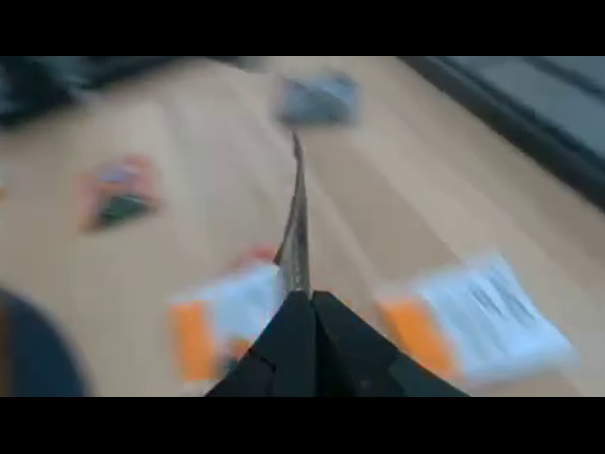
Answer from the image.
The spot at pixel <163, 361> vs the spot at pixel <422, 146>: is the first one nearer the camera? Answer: yes
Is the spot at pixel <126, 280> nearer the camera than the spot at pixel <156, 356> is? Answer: no
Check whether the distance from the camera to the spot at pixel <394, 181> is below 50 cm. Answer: yes
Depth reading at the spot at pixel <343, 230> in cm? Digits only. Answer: 33.3
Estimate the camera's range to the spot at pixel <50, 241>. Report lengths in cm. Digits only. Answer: 35.1
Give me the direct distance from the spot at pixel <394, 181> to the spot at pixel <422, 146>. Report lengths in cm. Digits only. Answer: 4.6
